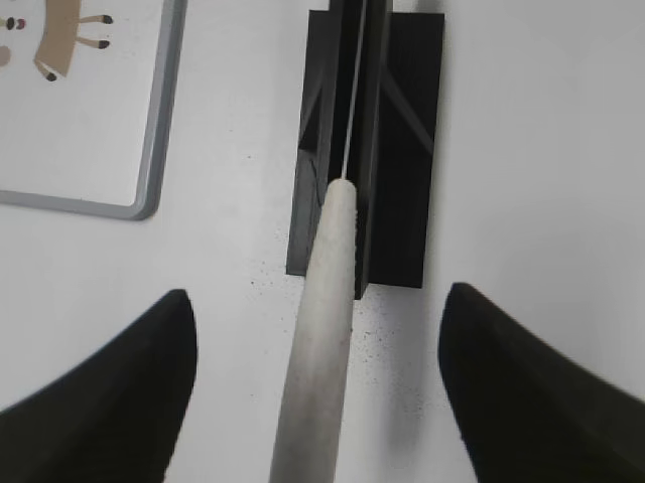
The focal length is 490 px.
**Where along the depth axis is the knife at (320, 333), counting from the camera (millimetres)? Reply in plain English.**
The camera is separated from the knife at (320, 333) by 142 millimetres.

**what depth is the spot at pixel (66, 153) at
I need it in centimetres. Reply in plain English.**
Seen from the camera, the spot at pixel (66, 153) lies at a depth of 30.6 centimetres.

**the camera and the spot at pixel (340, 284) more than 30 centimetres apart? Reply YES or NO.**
NO

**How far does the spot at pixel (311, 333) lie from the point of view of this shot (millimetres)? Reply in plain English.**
The camera sees the spot at pixel (311, 333) at a depth of 142 millimetres.

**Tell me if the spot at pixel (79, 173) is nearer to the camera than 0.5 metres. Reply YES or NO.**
YES

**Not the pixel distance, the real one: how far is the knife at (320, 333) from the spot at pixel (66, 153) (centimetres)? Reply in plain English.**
The segment joining the knife at (320, 333) and the spot at pixel (66, 153) has a length of 24.0 centimetres.

